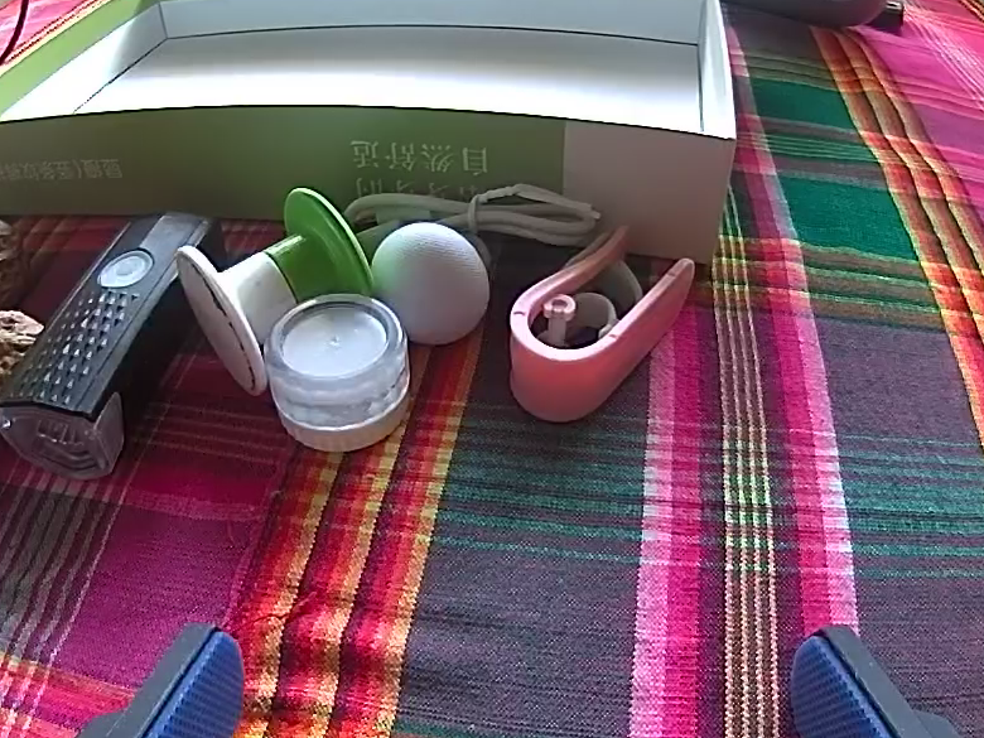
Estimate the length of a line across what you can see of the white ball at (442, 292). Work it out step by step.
True size ~ 2.6 cm
Endpoints: (393, 231), (473, 330)
Size in pixels = sqrt((473 - 393)**2 + (330 - 231)**2) = 127 px
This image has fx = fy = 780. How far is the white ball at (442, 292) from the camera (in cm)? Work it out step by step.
Distance from the camera = focal length * true size / size in pixels = 780 * 2.6 / 127 = 16.0 cm
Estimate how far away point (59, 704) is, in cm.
11.1
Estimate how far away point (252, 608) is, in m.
0.125
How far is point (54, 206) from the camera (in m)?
0.200
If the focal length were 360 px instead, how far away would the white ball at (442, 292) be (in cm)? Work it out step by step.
Distance from the camera = focal length * true size / size in pixels = 360 * 2.6 / 127 = 7.4 cm
